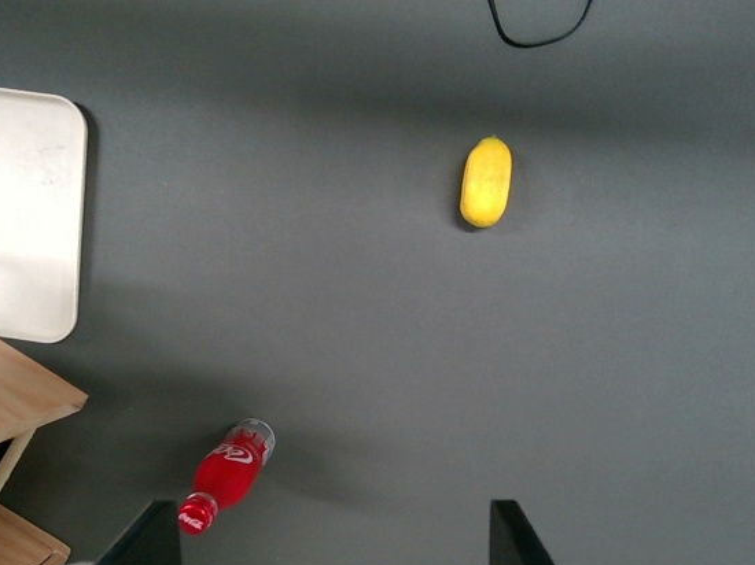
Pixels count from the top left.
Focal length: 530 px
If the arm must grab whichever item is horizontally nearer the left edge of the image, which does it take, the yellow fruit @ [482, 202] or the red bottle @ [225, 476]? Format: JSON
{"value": "the red bottle"}
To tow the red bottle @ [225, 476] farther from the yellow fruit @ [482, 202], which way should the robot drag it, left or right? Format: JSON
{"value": "left"}
